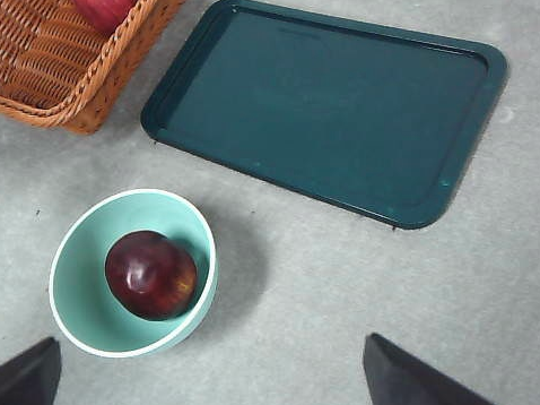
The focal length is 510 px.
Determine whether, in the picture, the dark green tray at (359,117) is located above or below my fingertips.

above

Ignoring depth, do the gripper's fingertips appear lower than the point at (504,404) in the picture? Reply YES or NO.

NO

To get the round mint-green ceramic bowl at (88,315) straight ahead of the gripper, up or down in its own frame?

down

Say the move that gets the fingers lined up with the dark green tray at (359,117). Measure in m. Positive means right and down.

[+0.115, -0.010]

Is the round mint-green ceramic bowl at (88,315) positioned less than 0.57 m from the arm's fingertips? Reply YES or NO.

YES

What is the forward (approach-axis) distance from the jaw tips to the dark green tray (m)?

0.299

